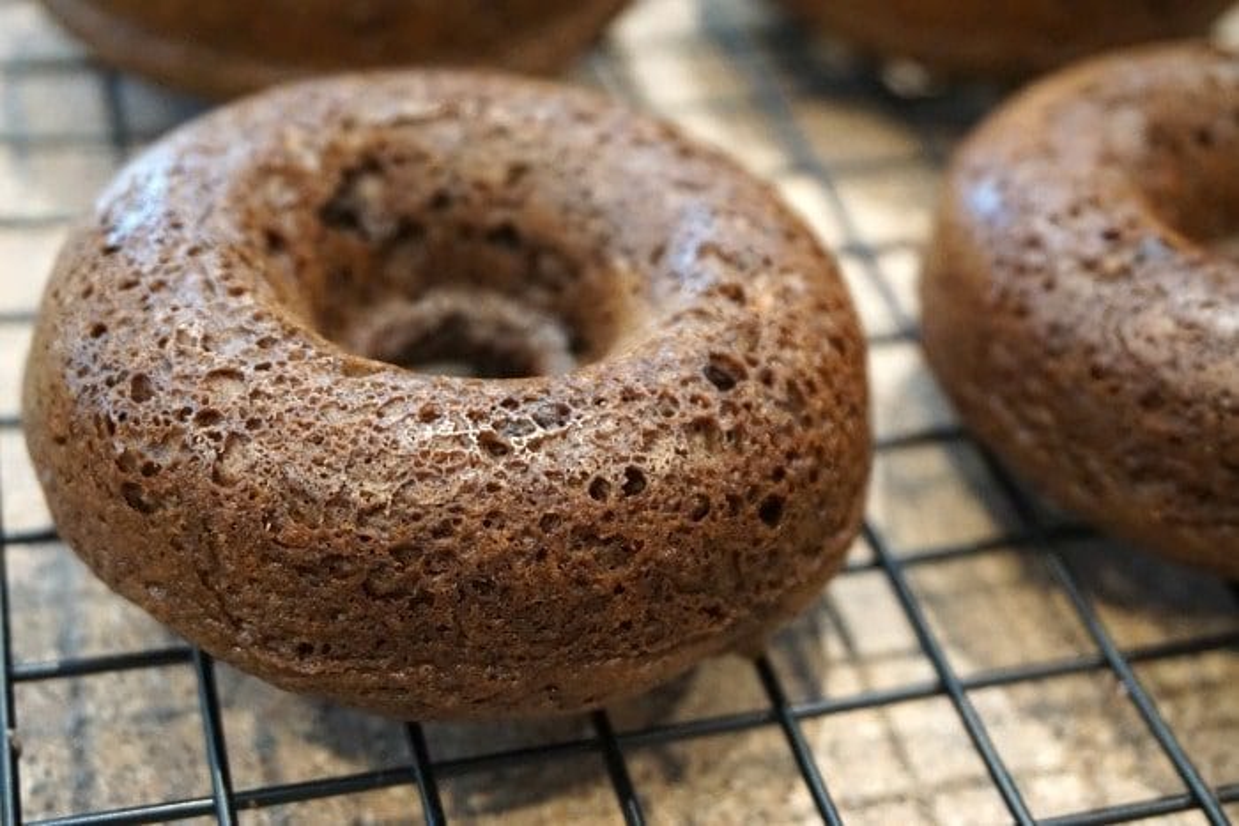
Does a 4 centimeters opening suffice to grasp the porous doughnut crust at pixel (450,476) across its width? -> No
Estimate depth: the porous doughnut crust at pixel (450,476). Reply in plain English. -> It's about 19.2 centimeters away.
